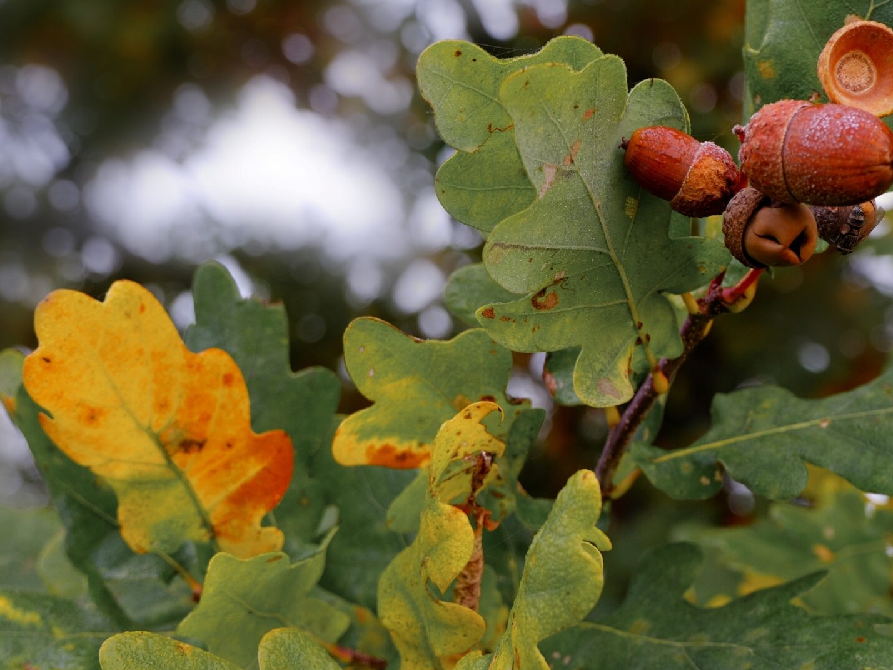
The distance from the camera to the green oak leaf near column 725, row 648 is 25 centimeters.
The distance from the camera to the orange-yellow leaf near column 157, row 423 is 26 centimeters.
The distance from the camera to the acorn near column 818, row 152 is 21 centimeters.
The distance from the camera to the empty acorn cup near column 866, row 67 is 23 centimeters.
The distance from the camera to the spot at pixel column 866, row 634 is 24 centimeters.
